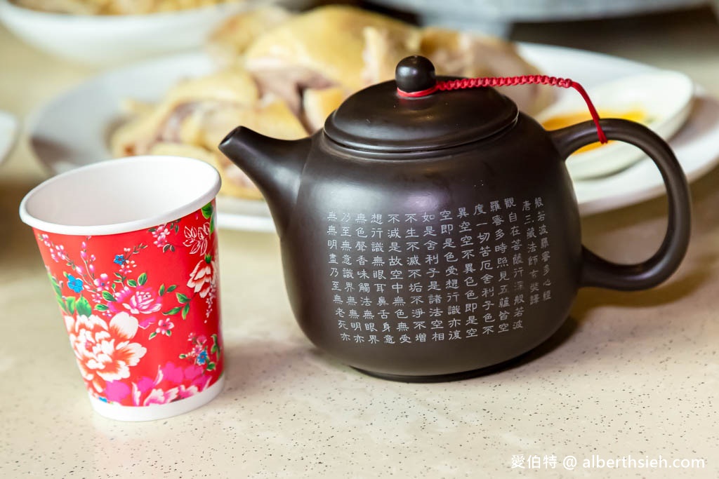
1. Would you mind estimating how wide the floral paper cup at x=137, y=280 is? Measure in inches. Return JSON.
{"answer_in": 2.4}
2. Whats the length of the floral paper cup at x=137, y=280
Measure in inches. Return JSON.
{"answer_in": 3.9}
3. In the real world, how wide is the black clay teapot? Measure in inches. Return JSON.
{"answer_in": 5.9}
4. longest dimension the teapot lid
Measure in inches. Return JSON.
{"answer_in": 2.7}
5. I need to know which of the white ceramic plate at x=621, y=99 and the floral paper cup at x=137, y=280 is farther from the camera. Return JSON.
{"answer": "white ceramic plate"}
